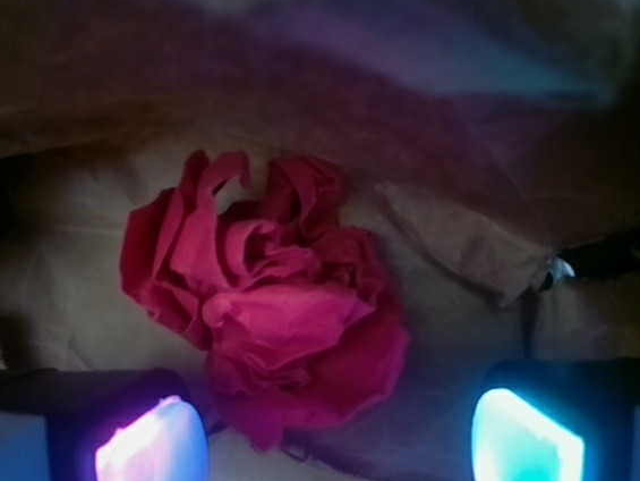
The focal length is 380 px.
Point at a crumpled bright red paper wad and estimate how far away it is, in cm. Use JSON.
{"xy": [272, 300], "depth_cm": 6.4}
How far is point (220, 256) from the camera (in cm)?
6.0
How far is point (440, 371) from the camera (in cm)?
9.6
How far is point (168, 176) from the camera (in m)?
0.107
